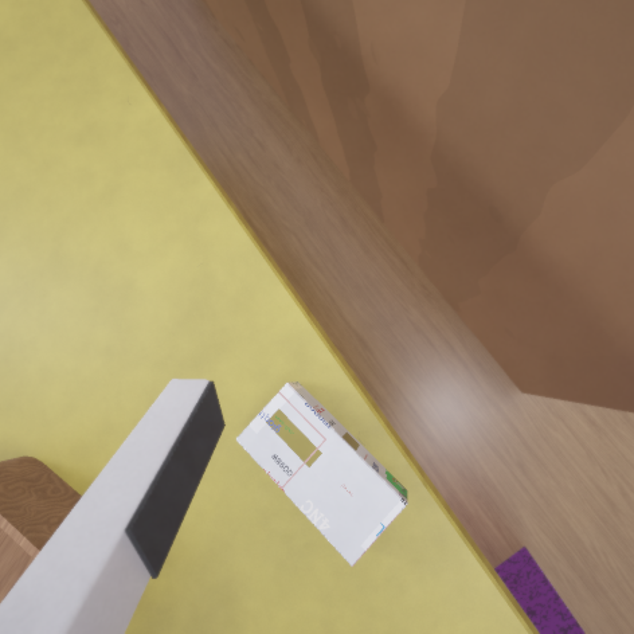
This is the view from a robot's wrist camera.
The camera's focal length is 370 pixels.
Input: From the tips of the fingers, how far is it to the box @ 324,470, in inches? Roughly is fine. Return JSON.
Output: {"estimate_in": 5}
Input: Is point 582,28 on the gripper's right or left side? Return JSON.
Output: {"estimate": "right"}
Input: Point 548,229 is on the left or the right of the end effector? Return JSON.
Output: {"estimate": "right"}
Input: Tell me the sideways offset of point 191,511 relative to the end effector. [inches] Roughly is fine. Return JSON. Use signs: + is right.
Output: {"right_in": -5}
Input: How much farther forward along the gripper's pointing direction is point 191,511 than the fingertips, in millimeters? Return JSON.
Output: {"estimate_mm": 66}
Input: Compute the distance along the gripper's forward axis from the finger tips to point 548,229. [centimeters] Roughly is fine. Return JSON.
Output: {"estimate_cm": 30}
